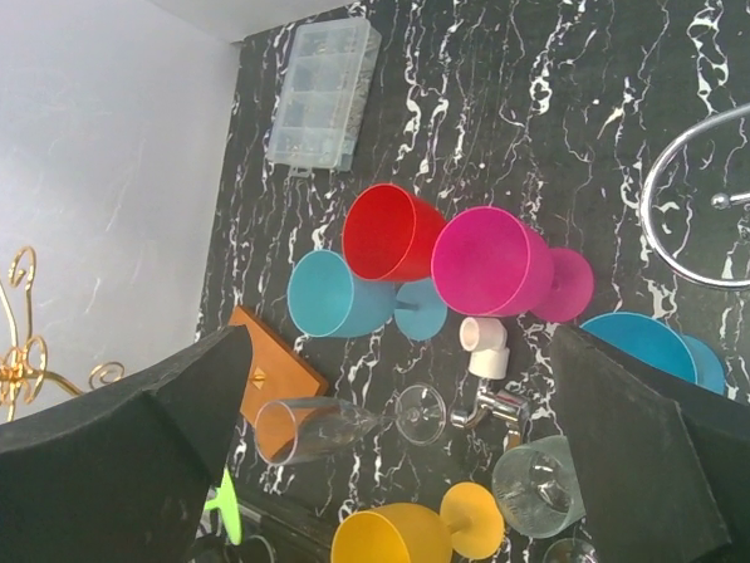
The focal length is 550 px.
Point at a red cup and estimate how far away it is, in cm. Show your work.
Position in the image: (392, 229)
Edges: (378, 279), (405, 190)
Apparent size = sqrt((405 - 378)^2 + (279 - 190)^2) = 93 px
Real size: about 8.3 cm
Distance from the camera = focal length * real size / apparent size = 550 * 8.3 / 93 = 49.1 cm
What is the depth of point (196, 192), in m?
0.957
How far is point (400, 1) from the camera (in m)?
0.729
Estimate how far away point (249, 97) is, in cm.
90.4
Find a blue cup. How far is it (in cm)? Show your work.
Position in the image: (322, 317)
Edges: (288, 294), (395, 294)
Apparent size = 395 - 288 = 107 px
Real size: about 10.4 cm
Distance from the camera = focal length * real size / apparent size = 550 * 10.4 / 107 = 53.5 cm
